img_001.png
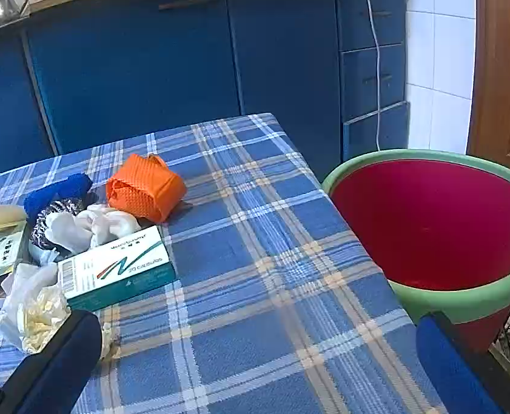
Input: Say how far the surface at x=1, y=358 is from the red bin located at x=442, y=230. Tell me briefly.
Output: It's about 51.1 cm.
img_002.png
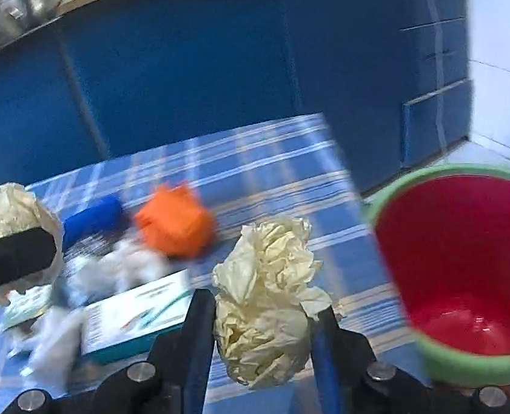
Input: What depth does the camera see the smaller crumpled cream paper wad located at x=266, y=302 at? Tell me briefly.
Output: 10.8 cm from the camera.
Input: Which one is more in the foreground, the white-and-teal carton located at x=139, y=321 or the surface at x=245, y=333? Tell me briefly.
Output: The surface at x=245, y=333, it seems.
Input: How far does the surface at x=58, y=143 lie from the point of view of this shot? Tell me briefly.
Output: Maybe 67.5 cm.
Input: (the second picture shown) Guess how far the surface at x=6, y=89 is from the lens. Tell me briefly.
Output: Around 57.3 cm.
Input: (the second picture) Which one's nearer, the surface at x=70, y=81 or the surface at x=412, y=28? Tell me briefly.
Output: The closer one is the surface at x=70, y=81.
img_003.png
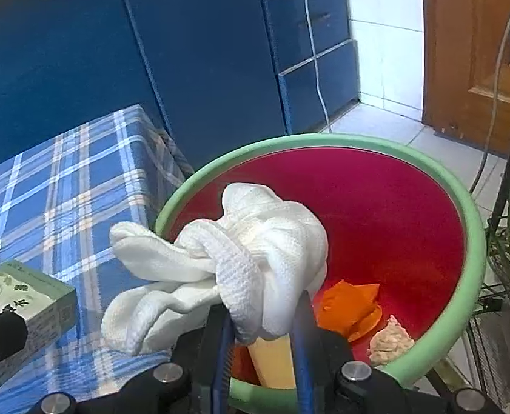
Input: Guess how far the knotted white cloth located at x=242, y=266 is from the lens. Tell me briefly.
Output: It's roughly 10.6 cm from the lens.
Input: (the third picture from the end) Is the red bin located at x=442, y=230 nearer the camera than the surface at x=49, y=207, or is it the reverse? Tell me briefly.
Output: The surface at x=49, y=207.
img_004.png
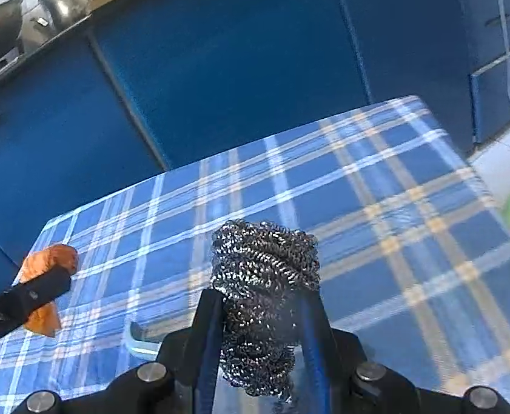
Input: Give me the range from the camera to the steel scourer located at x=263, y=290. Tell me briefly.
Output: Its depth is about 12.0 cm.
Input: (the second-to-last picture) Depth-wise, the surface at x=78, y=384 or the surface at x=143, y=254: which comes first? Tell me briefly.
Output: Going with the surface at x=143, y=254.
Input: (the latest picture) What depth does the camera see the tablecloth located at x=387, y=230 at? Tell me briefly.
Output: It's roughly 26.2 cm from the lens.
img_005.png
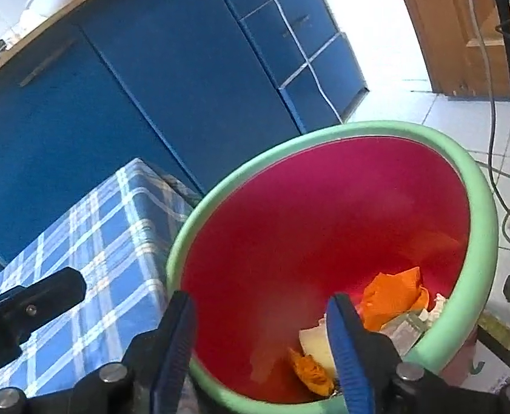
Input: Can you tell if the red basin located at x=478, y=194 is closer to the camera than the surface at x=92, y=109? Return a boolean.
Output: true
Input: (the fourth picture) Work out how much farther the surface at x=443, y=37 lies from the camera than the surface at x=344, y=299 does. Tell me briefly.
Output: Something like 56.8 cm.
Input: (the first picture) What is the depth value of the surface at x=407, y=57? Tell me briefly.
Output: About 127.1 cm.
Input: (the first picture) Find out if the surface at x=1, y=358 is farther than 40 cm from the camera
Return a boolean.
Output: false
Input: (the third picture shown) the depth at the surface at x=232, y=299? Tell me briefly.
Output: Looks like 10.4 cm.
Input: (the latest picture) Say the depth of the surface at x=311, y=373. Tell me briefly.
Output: About 34.7 cm.
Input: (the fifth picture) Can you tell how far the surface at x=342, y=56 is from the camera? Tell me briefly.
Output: It's 123.2 cm away.
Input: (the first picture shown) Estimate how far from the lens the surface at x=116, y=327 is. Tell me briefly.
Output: Around 23.2 cm.
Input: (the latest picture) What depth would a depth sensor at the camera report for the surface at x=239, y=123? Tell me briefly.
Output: Depth: 101.0 cm.
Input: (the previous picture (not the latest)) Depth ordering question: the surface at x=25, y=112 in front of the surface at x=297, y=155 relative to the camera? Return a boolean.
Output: false
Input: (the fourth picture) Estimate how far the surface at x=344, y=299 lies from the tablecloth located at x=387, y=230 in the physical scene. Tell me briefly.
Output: approx 6.5 cm
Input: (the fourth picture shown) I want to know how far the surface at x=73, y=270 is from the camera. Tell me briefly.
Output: Close to 22.7 cm.
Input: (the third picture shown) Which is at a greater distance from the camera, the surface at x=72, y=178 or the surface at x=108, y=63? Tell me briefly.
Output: It would be the surface at x=108, y=63.
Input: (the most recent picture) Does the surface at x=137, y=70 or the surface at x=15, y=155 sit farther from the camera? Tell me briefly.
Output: I think the surface at x=137, y=70.
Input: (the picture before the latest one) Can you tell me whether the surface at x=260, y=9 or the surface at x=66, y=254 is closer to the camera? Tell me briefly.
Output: Going with the surface at x=66, y=254.
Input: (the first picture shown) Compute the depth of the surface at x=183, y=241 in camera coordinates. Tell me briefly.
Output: Close to 30.4 cm.
